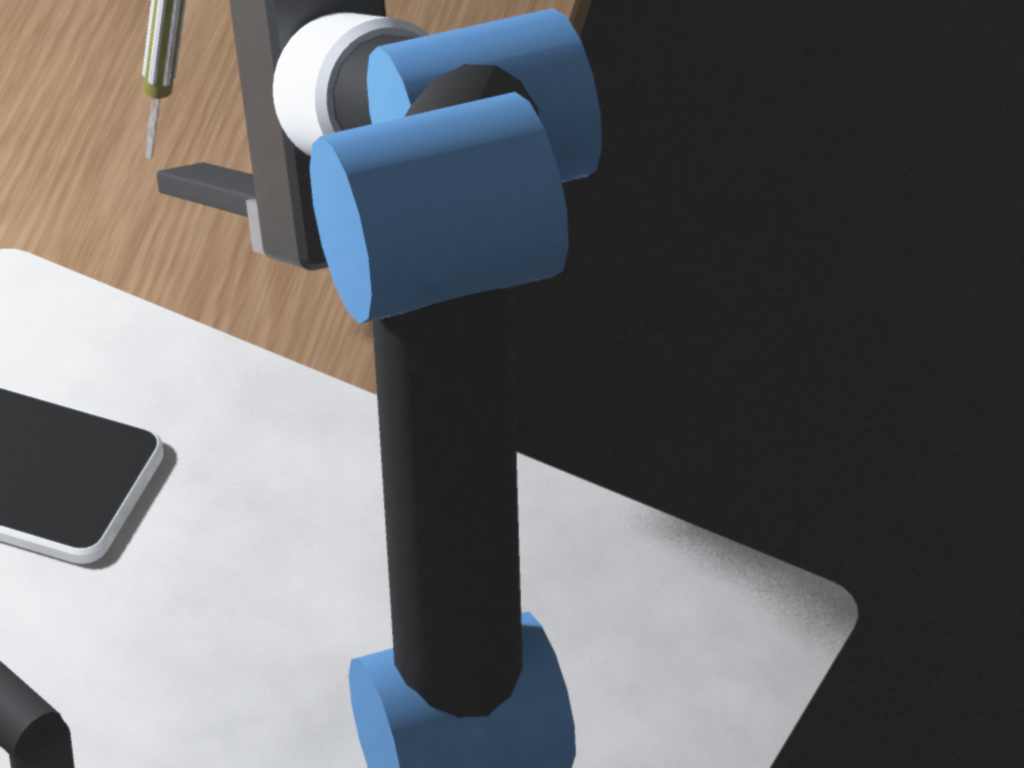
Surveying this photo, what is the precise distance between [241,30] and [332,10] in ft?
0.12

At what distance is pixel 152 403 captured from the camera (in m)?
1.27

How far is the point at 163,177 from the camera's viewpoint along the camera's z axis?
48.67 inches

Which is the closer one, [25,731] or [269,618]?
[25,731]

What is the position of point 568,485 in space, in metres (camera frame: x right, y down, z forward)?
(0.023, 0.040, 1.243)

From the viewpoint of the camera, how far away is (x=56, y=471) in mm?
1230

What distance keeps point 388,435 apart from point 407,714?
10.6cm

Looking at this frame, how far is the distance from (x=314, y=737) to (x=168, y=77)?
0.903 feet

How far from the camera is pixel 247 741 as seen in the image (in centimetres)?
115.0

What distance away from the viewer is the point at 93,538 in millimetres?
1206

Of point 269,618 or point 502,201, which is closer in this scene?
point 502,201

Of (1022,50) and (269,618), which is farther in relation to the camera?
(1022,50)

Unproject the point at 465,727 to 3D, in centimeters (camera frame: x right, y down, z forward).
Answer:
(-1.5, 11.0, 99.7)

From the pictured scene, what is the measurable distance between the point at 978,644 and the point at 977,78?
1.902 ft

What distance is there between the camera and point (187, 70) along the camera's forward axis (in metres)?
1.42

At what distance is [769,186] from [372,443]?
1.15 m

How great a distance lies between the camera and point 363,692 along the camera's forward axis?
101.7 cm

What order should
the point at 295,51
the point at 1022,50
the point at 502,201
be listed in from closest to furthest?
1. the point at 502,201
2. the point at 295,51
3. the point at 1022,50

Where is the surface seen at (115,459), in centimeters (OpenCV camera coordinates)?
(-15.7, 3.0, 123.5)

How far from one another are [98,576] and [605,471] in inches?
38.33

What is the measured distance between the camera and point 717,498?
2.14m

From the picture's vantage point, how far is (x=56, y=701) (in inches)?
45.67

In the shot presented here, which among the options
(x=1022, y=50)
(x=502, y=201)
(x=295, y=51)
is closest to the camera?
(x=502, y=201)
